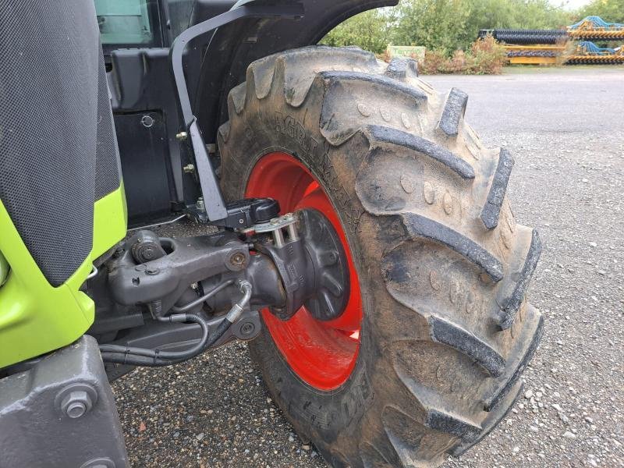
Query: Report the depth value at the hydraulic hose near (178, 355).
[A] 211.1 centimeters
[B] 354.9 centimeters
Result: [A]
